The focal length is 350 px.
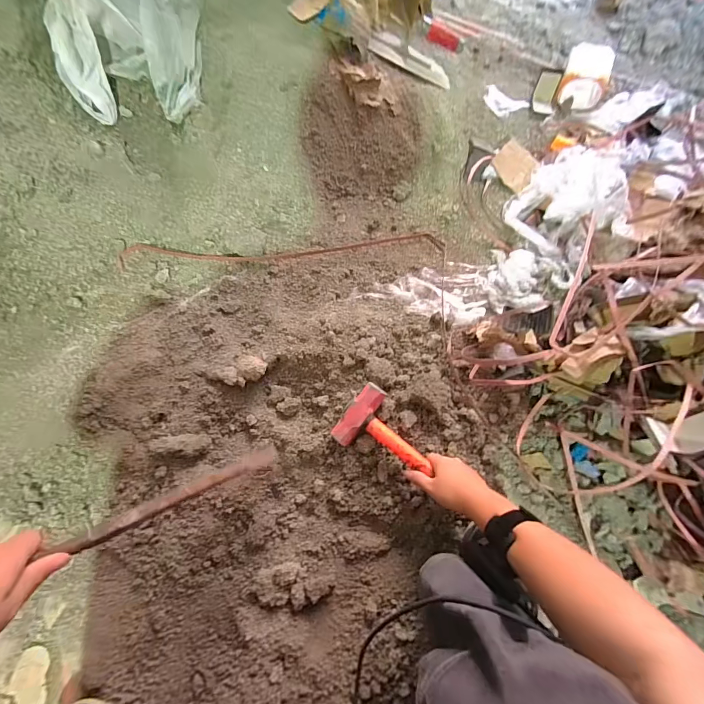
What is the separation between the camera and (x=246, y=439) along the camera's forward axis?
0.61m

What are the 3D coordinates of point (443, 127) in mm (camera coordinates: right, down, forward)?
(210, -512, 810)

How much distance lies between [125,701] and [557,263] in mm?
1011

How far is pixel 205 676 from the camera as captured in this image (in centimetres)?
52.1

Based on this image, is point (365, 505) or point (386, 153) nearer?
point (365, 505)

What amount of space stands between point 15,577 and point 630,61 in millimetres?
1620

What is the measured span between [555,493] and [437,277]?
1.473 feet

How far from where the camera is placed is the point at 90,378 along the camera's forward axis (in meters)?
0.58

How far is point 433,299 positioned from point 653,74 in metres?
0.97

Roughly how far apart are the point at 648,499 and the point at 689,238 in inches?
18.60

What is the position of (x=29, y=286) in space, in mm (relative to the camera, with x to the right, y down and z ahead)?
(-598, -121, 658)

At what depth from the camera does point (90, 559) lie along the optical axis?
54.7 cm

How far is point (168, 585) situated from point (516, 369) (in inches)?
25.75

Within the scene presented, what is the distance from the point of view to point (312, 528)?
0.58 meters

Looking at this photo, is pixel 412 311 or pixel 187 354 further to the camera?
pixel 412 311

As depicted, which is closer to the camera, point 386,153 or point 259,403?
point 259,403

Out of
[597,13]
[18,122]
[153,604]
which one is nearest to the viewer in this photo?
[153,604]

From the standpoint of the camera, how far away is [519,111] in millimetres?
919

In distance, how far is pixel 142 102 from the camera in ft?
2.42

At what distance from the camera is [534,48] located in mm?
981

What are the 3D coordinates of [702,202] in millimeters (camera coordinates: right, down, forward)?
(633, -270, 640)

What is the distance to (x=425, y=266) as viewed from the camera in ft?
2.44

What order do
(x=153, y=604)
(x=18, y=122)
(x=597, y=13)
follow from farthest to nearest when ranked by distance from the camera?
(x=597, y=13) → (x=18, y=122) → (x=153, y=604)
